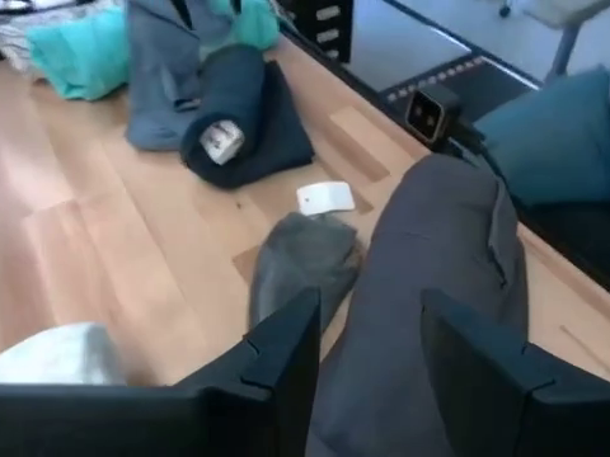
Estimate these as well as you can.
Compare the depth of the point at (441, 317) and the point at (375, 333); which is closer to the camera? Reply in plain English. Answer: Going with the point at (441, 317).
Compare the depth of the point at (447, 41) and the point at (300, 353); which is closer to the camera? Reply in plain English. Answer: Going with the point at (300, 353).
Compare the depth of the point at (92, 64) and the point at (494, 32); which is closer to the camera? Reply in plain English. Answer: Going with the point at (92, 64).
